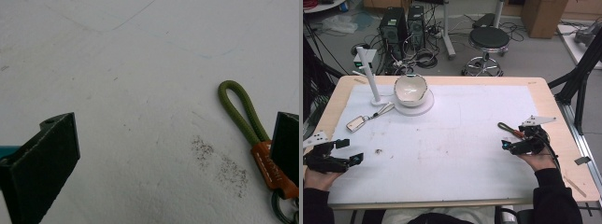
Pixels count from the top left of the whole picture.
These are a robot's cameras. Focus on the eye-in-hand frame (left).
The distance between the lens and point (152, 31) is 24 centimetres.
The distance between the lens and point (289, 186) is 13 centimetres.
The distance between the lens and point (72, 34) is 25 centimetres.
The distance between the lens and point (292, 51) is 21 centimetres.
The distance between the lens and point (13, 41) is 25 centimetres.
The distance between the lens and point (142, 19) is 26 centimetres.
